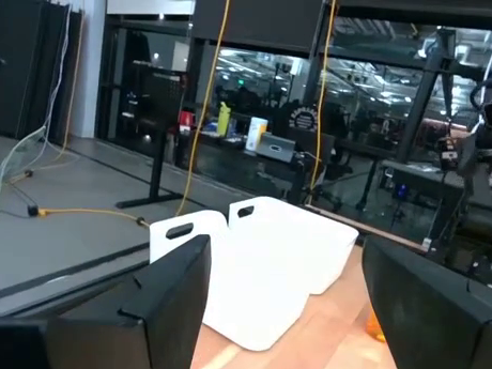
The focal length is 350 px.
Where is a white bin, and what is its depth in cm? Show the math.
Pixel: (258, 294)
Edge pixels: (153, 224), (299, 317)
Size in the image = √((299 - 153)² + (317 - 224)²) = 173 px
Physical size ≈ 22.3 cm
Depth = focal length · physical size / size in the image = 350 · 22.3 / 173 = 45.1 cm
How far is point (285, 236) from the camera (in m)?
0.658
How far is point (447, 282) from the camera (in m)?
0.073
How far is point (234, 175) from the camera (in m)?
3.508
